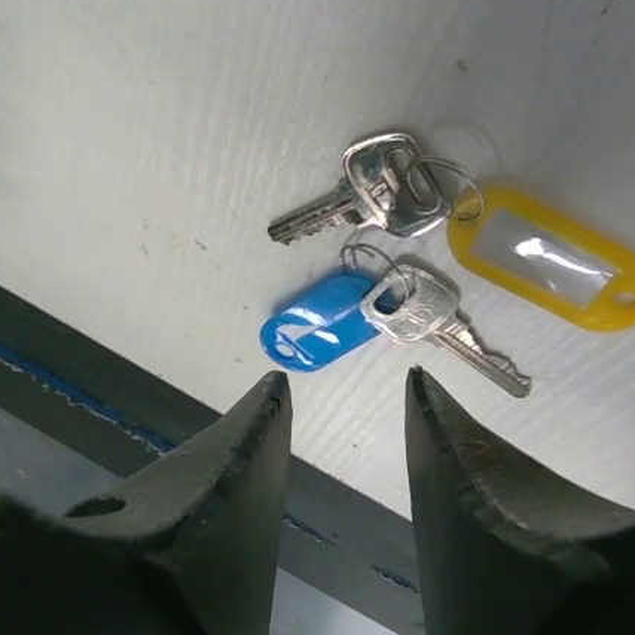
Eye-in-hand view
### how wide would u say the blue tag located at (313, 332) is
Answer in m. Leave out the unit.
0.022

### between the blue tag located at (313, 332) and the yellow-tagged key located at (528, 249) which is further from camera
blue tag

